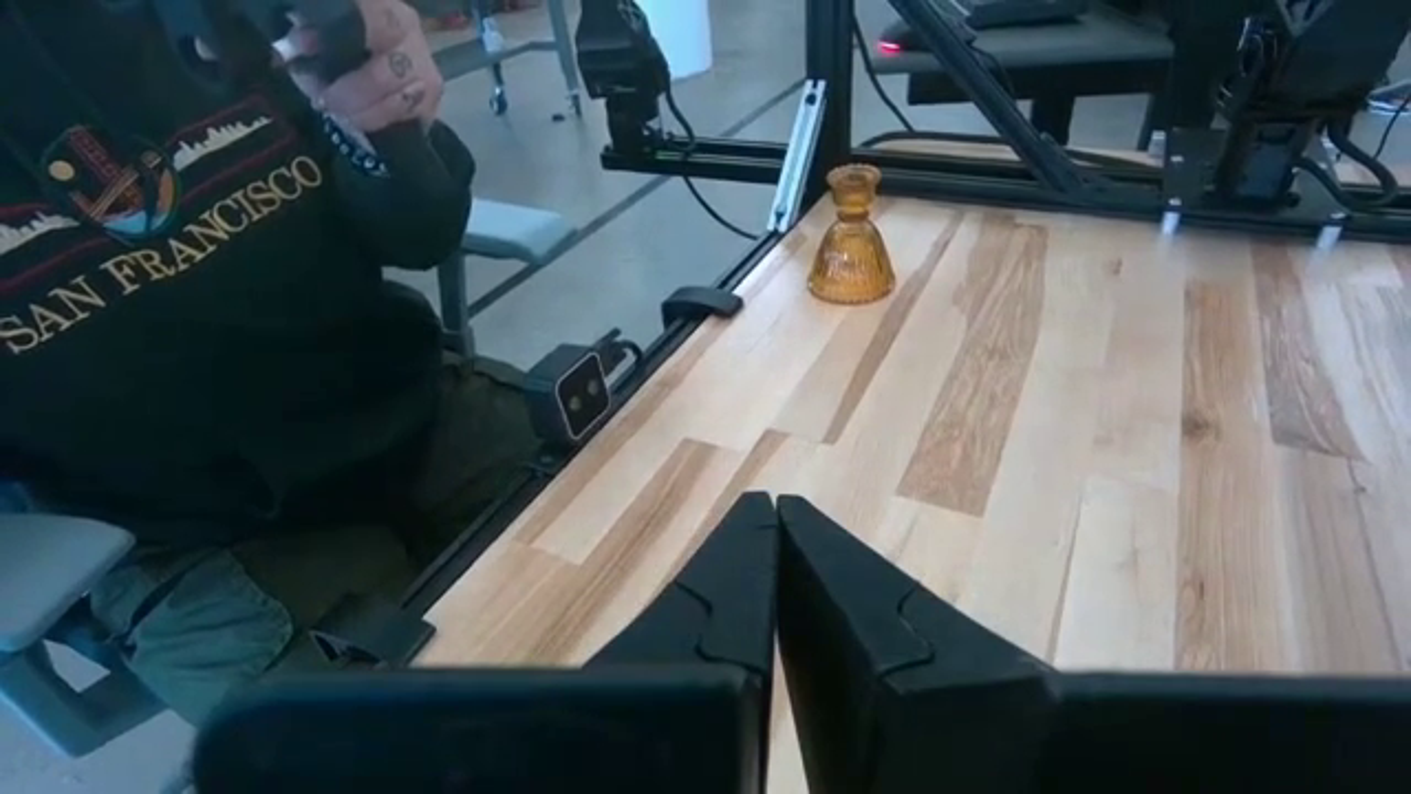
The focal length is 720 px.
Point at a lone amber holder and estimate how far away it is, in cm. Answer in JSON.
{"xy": [849, 239], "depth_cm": 54.8}
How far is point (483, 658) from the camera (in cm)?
32.8
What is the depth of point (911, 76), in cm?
90.7
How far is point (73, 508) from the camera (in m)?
0.509
